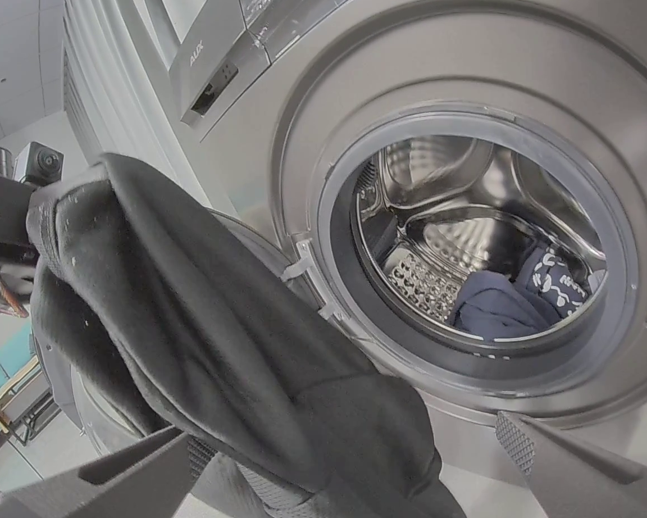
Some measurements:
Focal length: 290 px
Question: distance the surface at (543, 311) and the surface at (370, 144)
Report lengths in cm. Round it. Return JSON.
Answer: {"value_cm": 36}

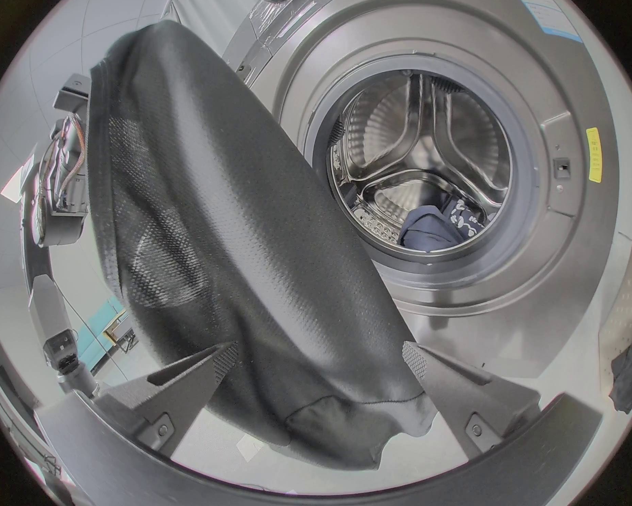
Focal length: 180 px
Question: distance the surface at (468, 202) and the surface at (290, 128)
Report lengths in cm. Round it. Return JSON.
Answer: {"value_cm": 46}

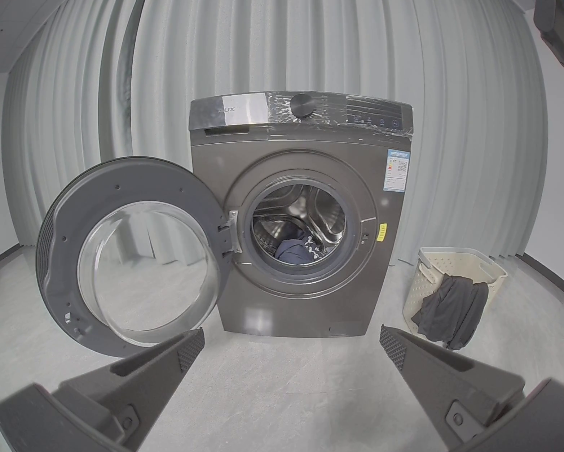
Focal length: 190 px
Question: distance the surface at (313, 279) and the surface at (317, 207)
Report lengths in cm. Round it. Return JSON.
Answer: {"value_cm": 34}

